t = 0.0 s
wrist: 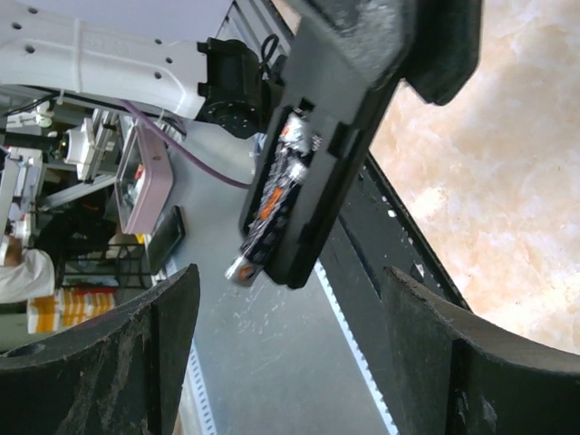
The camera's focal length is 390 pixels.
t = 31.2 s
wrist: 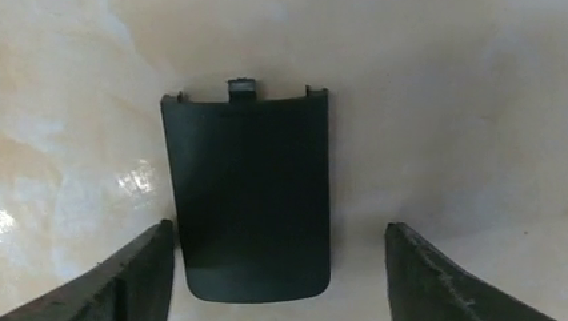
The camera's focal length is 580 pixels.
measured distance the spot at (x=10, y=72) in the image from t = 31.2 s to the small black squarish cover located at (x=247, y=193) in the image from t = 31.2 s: 0.062m
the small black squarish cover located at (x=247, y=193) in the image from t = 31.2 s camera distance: 0.141m
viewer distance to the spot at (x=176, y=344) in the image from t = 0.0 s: 0.119m
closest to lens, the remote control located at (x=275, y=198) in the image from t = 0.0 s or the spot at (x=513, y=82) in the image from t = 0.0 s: the remote control located at (x=275, y=198) in the image from t = 0.0 s
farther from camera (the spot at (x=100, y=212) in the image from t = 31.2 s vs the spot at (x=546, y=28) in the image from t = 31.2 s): the spot at (x=100, y=212) in the image from t = 31.2 s
